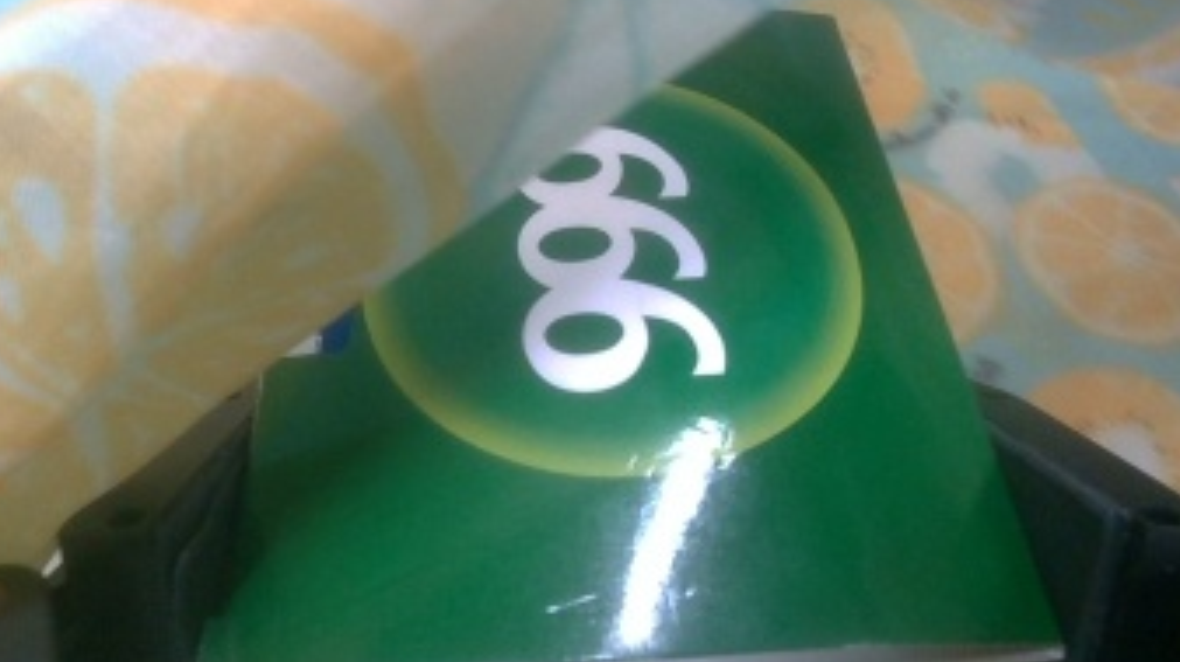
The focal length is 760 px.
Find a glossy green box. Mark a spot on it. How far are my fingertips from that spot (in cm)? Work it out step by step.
Where the fingertips would meet: at (590, 415), depth ≈ 11.4 cm
Glossy green box: at (607, 471), depth ≈ 6.7 cm
Forward = object depth - fingertip depth = 6.7 - 11.4 = -4.7 cm
Right of the fingertips ≈ -0.2 cm
Down from the fingertips ≈ 0.2 cm
Distance = sqrt(forward^2 + right^2 + down^2) = sqrt((-4.7)^2 + (-0.2)^2 + 0.2^2) = 4.7 cm
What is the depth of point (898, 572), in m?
0.063
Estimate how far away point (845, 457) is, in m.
0.068
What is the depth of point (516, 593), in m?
0.062
